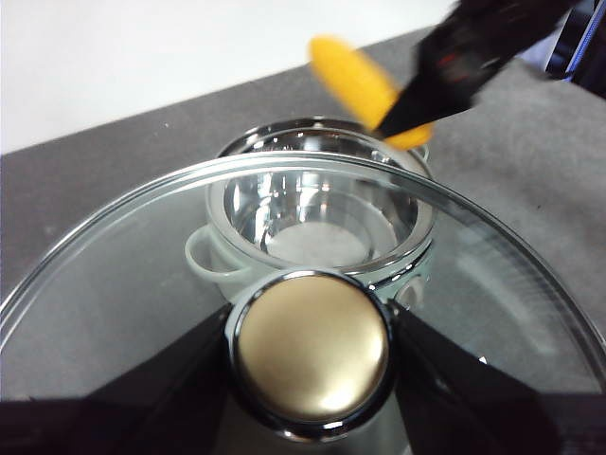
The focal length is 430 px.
closest to lens, the spot at (x=176, y=405) or the spot at (x=318, y=288) ... spot at (x=176, y=405)
the spot at (x=255, y=29) depth (millimeters) ... 782
the spot at (x=215, y=56) distance to camera (millimeters) ... 769
straight-line distance the spot at (x=255, y=29) to the spot at (x=27, y=14) (millimeters) ... 356
range to the spot at (x=576, y=303) (millimeters) ... 164
the spot at (x=489, y=194) distance to camera (millimeters) ... 639
